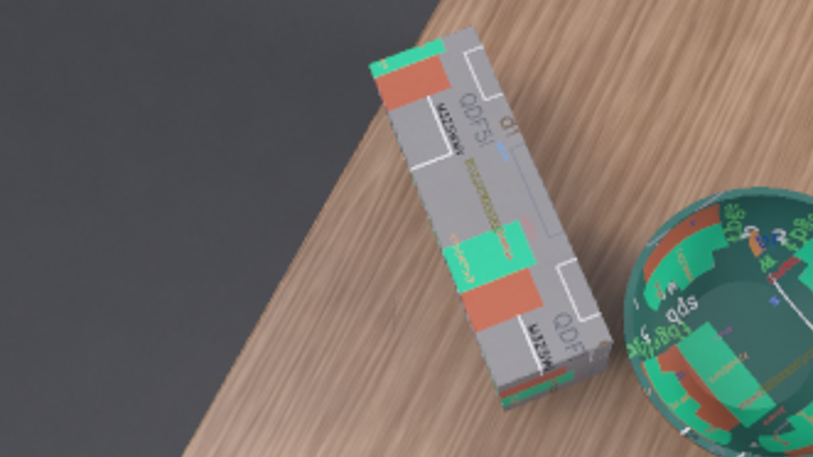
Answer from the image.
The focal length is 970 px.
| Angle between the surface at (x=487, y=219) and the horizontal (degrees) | 0 |
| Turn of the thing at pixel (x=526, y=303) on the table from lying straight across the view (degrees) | 70 |
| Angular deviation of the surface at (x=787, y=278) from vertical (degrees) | 50 |
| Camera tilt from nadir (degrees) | 21 |
